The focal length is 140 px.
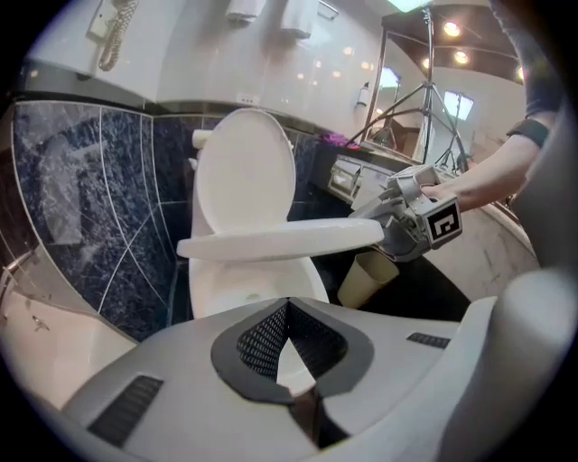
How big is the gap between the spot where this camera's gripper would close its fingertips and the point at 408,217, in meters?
0.188

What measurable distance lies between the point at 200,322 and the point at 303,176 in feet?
2.743

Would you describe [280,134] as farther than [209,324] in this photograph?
Yes

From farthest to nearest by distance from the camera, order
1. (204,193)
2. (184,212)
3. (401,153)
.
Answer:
(401,153) > (184,212) > (204,193)

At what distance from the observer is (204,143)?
437 millimetres

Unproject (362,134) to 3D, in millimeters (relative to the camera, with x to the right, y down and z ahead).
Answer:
(524, -648, 749)

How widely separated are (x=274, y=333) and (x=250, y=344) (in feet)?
0.087

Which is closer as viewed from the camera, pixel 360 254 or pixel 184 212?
pixel 184 212

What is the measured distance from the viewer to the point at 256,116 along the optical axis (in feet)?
1.254

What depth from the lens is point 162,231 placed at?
0.573 m

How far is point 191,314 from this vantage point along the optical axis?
56.6 centimetres

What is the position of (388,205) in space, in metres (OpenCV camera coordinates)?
(0.166, -0.039, 0.188)

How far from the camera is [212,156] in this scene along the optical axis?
37.5 centimetres

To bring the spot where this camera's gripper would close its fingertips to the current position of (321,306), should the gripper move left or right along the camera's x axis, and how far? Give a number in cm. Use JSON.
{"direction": "right", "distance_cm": 1.8}

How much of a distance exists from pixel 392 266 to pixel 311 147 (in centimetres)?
84.4

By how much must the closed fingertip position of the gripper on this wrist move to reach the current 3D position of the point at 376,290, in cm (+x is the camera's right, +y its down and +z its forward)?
(45.5, 25.8, 48.1)

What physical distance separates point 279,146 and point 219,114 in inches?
12.93

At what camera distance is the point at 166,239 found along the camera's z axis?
0.627m

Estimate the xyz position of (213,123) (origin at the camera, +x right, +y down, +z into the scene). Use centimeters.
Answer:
(-31.4, -46.4, 46.3)

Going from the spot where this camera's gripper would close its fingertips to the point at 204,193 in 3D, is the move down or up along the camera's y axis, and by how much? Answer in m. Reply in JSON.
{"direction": "up", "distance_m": 0.172}

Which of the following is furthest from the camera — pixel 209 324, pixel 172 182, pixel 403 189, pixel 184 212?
pixel 184 212

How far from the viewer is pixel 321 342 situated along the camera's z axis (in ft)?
0.226

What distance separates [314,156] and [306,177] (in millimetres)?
133

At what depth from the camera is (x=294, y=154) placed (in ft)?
2.275

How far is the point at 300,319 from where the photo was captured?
0.290 ft

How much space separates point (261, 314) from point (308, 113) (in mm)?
843
